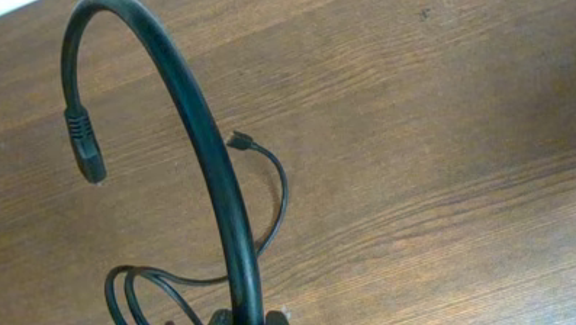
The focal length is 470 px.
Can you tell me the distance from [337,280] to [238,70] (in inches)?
9.74

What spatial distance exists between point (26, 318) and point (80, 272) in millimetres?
78

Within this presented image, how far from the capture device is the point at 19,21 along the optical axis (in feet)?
1.83

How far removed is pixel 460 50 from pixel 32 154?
1.594 ft

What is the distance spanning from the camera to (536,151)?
1.566ft

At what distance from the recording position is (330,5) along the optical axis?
0.53 m

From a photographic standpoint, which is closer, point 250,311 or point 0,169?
point 250,311

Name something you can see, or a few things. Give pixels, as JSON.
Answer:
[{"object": "black cable", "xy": [215, 169]}]

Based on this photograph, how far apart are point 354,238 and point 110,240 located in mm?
258

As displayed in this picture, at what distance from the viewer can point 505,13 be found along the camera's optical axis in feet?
1.66

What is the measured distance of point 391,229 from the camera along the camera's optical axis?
1.557 feet

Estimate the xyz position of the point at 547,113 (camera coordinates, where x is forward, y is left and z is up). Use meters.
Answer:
(0.483, -0.257, 0.048)

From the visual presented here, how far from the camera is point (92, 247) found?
0.50 metres

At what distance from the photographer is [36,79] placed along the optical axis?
54.1 cm

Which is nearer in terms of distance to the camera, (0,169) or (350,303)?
(350,303)

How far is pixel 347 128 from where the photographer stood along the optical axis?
498mm

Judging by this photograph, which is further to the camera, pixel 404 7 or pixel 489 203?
pixel 404 7

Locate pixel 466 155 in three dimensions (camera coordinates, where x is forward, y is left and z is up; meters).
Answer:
(0.482, -0.177, 0.006)
